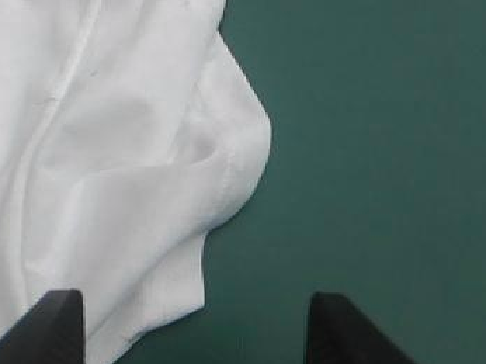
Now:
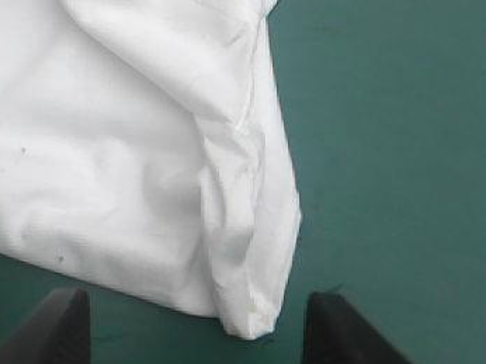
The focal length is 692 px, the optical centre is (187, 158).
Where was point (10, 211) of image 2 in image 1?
out of view
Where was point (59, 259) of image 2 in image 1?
out of view
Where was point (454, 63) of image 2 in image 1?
[222, 256]
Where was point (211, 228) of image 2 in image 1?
out of view
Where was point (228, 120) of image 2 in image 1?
out of view
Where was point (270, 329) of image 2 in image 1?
out of view
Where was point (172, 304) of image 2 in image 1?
out of view
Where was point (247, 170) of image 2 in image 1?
out of view
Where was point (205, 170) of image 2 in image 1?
out of view
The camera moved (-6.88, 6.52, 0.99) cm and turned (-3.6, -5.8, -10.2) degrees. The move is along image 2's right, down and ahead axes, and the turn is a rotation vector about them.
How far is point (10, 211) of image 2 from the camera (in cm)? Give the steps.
Match in image 1: out of view, so can't triangulate
Depth ≈ 26.8 cm
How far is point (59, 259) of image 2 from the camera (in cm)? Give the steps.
Match in image 1: out of view, so can't triangulate
Depth ≈ 26.4 cm
